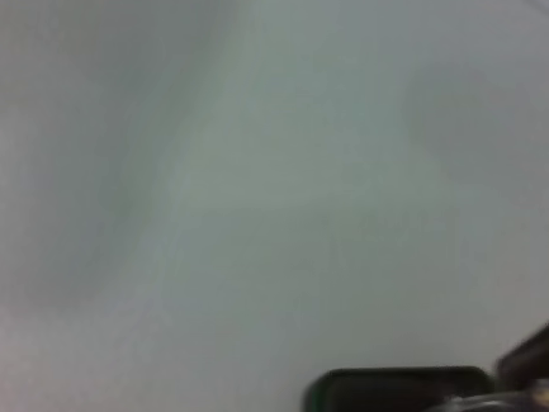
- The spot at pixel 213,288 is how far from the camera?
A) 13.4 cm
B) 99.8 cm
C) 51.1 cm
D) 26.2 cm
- D)
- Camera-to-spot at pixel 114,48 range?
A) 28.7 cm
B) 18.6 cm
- A)
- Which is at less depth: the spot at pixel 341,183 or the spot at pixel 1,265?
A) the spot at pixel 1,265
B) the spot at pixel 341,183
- A)
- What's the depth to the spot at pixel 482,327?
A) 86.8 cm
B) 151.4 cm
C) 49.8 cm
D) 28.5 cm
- D)
